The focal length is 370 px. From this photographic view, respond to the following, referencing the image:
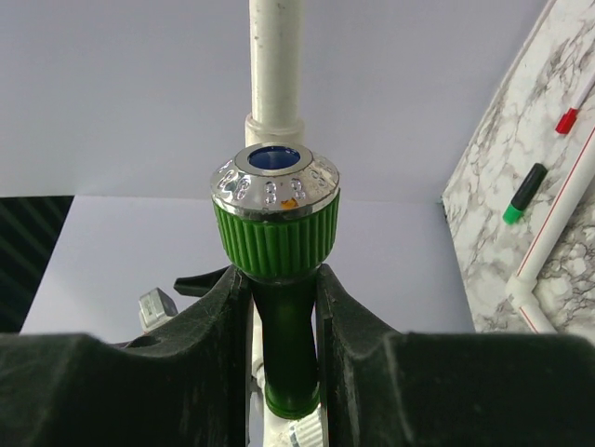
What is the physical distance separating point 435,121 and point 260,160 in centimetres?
71.3

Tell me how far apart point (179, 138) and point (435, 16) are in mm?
523

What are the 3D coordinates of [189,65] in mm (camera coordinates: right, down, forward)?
(-189, -272, 616)

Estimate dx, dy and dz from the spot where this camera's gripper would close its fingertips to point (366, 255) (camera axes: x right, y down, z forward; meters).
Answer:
(0.161, 0.049, 0.704)

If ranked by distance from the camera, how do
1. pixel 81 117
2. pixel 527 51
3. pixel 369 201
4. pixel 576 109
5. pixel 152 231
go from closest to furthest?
1. pixel 576 109
2. pixel 527 51
3. pixel 81 117
4. pixel 152 231
5. pixel 369 201

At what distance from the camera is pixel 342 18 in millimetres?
558

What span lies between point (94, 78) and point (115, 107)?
6.6 centimetres

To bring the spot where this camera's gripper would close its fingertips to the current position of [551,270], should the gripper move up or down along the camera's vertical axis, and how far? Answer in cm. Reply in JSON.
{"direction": "down", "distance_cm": 4.2}

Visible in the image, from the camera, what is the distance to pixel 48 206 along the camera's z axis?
8.790ft

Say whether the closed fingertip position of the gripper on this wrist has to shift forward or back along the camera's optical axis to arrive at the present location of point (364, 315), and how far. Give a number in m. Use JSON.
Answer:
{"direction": "back", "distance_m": 0.057}

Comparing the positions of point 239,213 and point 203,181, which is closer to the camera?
point 239,213

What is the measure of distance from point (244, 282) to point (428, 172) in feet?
2.682

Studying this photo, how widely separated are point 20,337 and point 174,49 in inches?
25.77

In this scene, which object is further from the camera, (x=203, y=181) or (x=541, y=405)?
(x=203, y=181)

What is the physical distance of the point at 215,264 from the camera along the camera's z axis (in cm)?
82.2

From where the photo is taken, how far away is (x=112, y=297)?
76.5 centimetres

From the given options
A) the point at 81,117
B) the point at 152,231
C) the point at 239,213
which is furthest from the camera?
the point at 152,231

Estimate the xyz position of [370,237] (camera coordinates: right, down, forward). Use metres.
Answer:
(0.169, 0.029, 0.882)

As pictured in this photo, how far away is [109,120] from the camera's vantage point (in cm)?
71.5

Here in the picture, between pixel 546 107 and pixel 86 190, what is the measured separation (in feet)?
3.164

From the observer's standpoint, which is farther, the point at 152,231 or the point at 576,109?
the point at 152,231

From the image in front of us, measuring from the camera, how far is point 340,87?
0.662 metres

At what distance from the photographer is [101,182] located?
87.1cm

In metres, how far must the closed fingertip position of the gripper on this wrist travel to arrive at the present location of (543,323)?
0.487

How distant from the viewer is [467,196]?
75.8 cm

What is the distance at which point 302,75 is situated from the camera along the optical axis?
0.641 metres

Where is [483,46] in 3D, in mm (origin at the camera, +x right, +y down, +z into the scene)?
(304, -298, 597)
